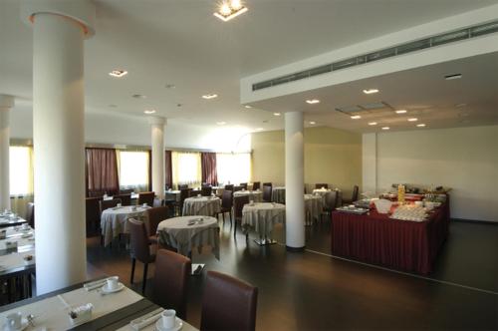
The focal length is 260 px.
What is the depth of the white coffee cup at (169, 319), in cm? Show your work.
Opposite edges: (168, 309), (168, 329)
Physical size ≈ 11.0 cm
Size in pixels = 329 − 309 = 20 px
Depth = focal length × physical size / size in pixels = 260 × 11.0 / 20 = 143.0 cm
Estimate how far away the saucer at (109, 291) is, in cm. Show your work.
Opposite edges: (100, 290), (124, 286)
Physical size ≈ 17.8 cm
Size in pixels = √((124 − 100)² + (290 − 286)²) = 24 px
Depth = focal length × physical size / size in pixels = 260 × 17.8 / 24 = 192.8 cm
